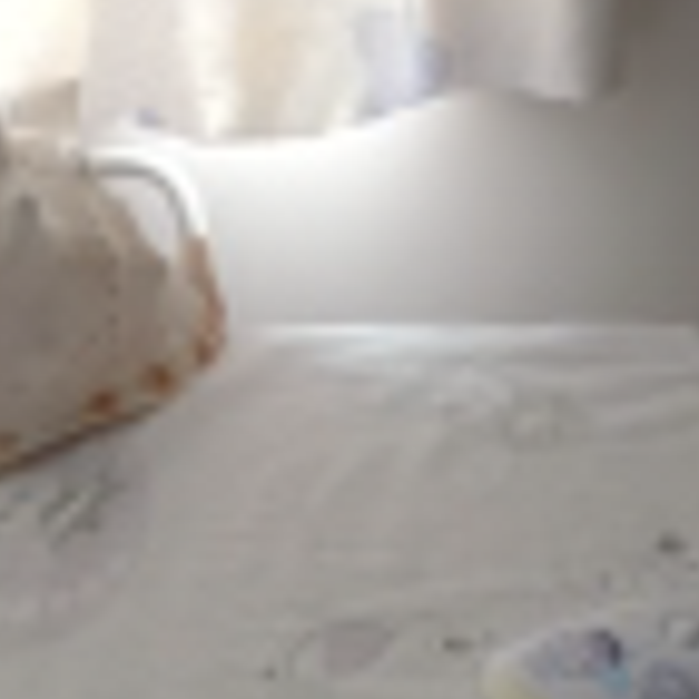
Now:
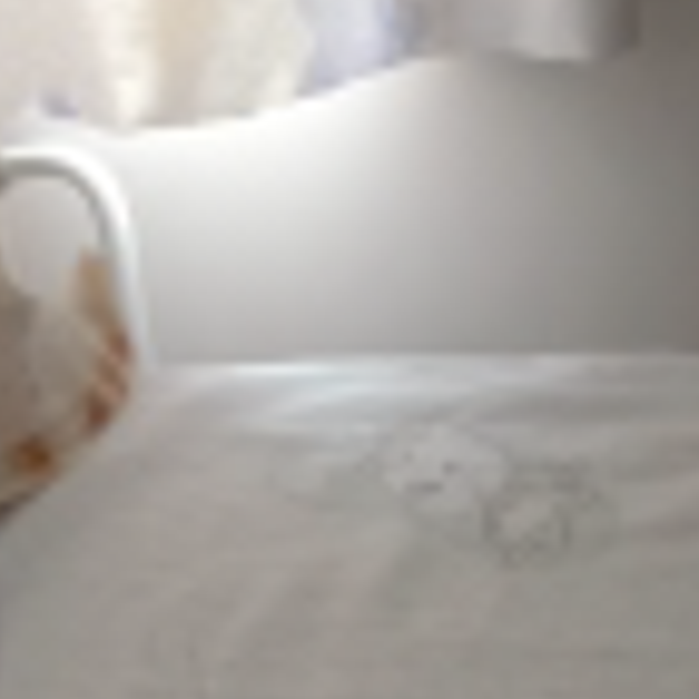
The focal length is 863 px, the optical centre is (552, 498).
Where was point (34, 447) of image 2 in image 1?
[159, 372]
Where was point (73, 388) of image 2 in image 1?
[187, 333]
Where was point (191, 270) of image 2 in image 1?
[250, 262]
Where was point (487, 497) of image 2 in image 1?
[501, 409]
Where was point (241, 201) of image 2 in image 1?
[295, 206]
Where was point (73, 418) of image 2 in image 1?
[187, 354]
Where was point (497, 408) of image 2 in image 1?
[508, 356]
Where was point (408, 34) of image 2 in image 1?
[438, 74]
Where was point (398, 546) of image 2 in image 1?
[440, 436]
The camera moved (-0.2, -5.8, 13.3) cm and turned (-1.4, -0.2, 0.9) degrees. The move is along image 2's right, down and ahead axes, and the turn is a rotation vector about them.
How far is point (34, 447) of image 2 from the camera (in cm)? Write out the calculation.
In image 1: (159, 372)
Lens distortion: too large to triangulate
Estimated depth ≈ 31.9 cm
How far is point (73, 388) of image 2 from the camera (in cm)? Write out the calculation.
In image 1: (187, 333)
Lens distortion: too large to triangulate
Estimated depth ≈ 34.6 cm
